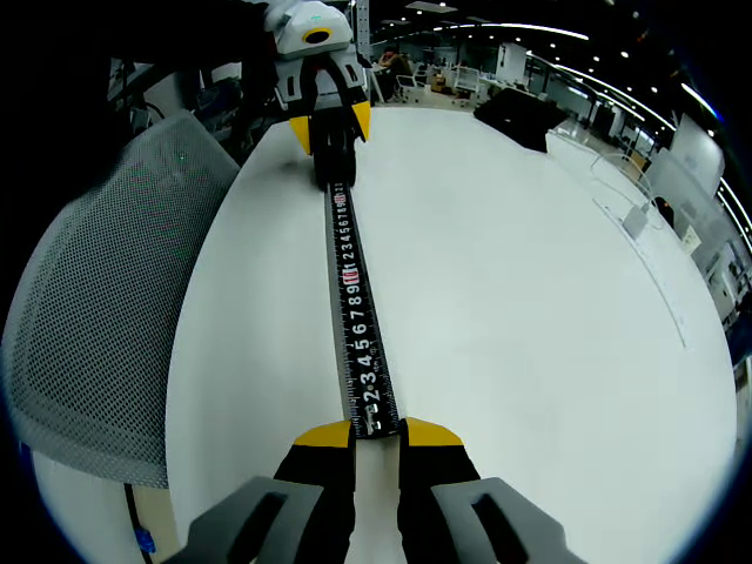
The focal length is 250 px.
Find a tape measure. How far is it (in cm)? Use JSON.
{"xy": [361, 358], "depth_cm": 13.8}
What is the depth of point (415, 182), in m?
0.26
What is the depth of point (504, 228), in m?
0.21
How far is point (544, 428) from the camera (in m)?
0.12
